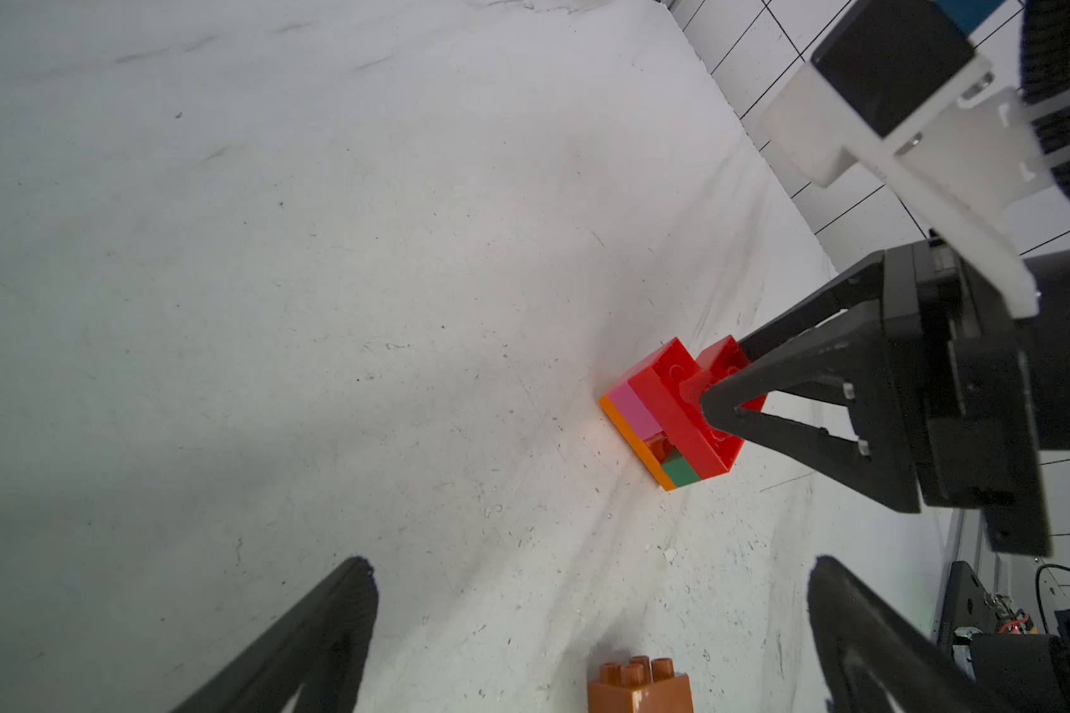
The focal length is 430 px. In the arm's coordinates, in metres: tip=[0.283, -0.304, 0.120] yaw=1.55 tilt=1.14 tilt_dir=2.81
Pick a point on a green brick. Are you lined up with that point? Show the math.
Green brick: at (679, 471)
Where the gripper would land if it went straight down: (445, 600)
Offset right in the picture ≈ 0.108 m
Offset up in the picture ≈ 0.058 m
Picture right, in the arm's axes = (cos(yaw), sin(yaw)) = (cos(1.55), sin(1.55)) = (0.021, 1.000)
Picture up, in the arm's axes = (-sin(yaw), cos(yaw)) = (-1.000, 0.021)
Move = offset right × picture right + offset up × picture up = 0.108 × (0.021, 1.000) + 0.058 × (-1.000, 0.021) = (-0.056, 0.109) m
Target = tip + move = (0.283, -0.304) + (-0.056, 0.109) = (0.227, -0.195) m
Distance to move = √((-0.056)² + 0.109²) = 0.123 m
Lined up (within 0.02 m)? 0.123 ≥ 0.02, so no
